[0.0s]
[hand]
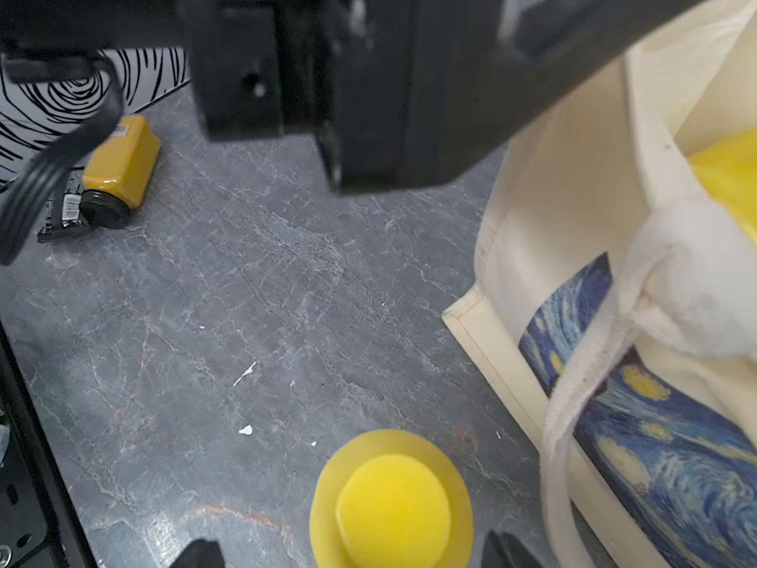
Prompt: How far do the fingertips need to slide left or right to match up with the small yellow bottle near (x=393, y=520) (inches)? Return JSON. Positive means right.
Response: {"right_in": 0.4}

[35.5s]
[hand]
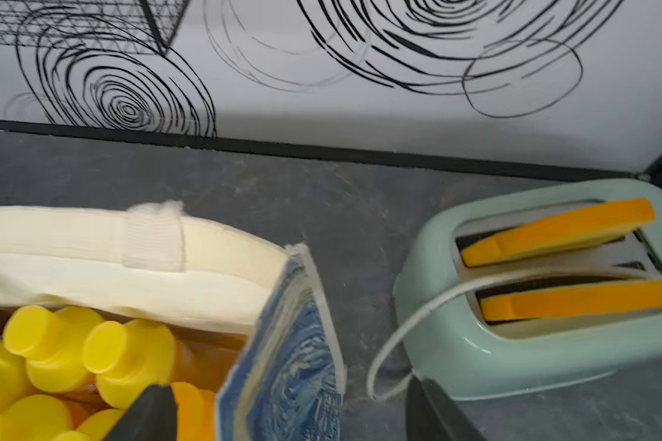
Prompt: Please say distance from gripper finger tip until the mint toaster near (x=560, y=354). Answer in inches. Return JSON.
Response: {"result_in": 10.9}

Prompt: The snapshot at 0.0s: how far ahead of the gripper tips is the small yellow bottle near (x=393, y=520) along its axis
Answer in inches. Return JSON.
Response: {"result_in": 0.4}

